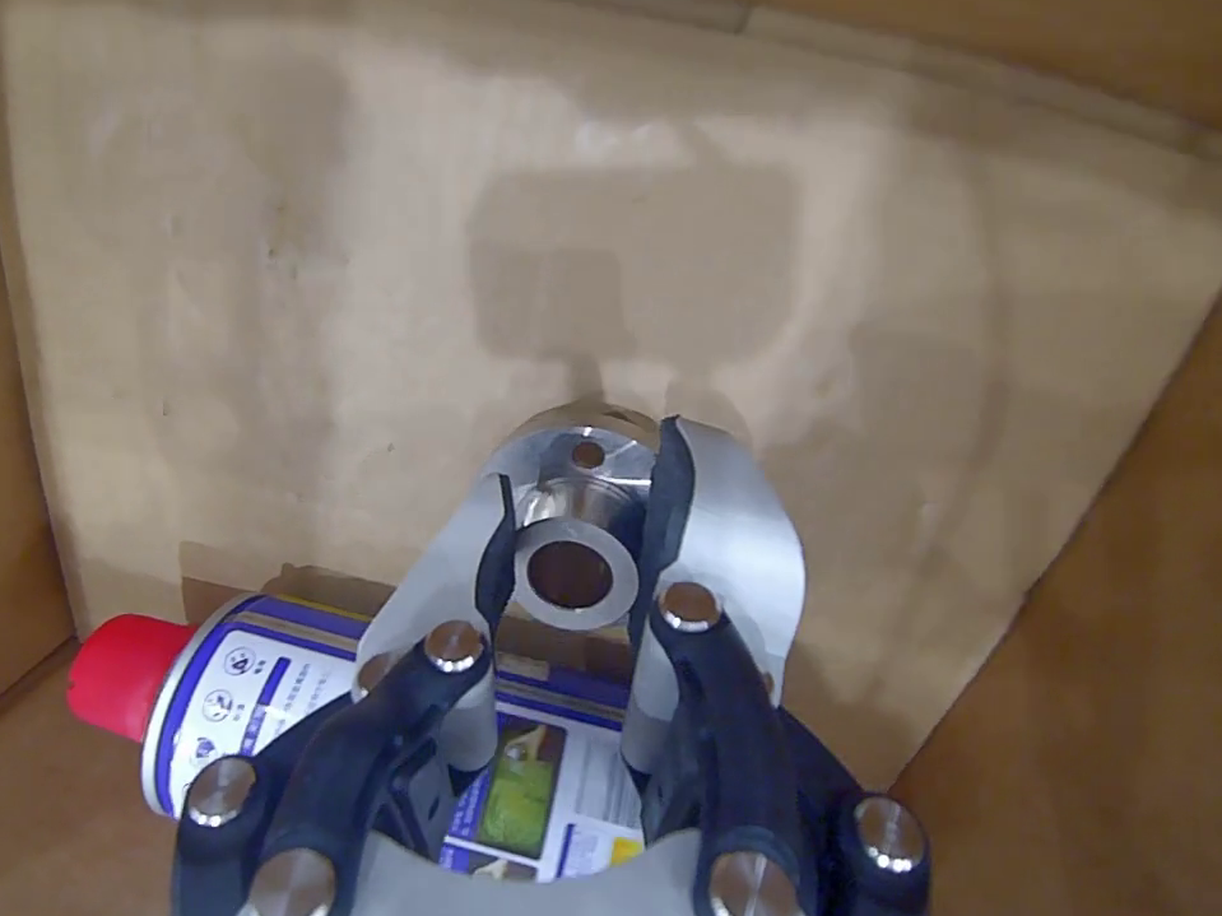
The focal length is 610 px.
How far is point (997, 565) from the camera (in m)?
0.150
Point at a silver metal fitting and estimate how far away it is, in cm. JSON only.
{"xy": [571, 572], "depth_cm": 13.2}
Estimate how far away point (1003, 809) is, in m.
0.140
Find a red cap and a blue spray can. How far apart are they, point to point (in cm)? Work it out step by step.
Red cap: at (122, 675), depth ≈ 15.5 cm
Blue spray can: at (265, 670), depth ≈ 14.3 cm
Difference in the image plane ≈ 4.5 cm
Depth difference = 15.5 - 14.3 = 1.2 cm
Distance = √(difference in the image plane² + depth difference²) = √(4.5² + 1.2²) = 4.7 cm
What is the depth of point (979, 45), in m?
0.099
